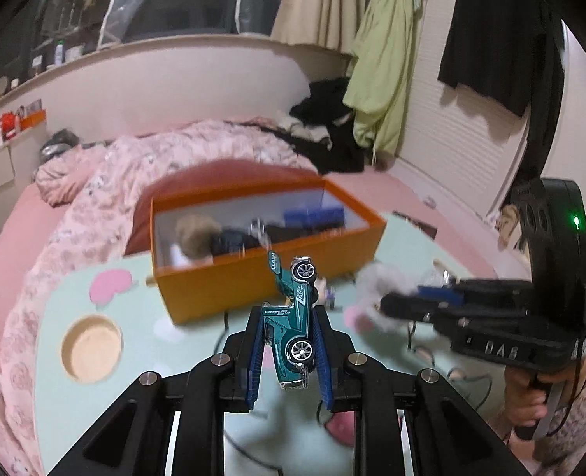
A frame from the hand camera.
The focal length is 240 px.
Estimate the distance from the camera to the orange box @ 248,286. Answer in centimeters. about 20.1 centimetres
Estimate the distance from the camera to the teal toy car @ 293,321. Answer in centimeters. about 9.9 centimetres
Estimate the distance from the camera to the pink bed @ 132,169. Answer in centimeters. about 54.3 centimetres
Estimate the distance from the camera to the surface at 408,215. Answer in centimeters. about 79.6 centimetres
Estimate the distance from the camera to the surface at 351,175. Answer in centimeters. about 100.5 centimetres
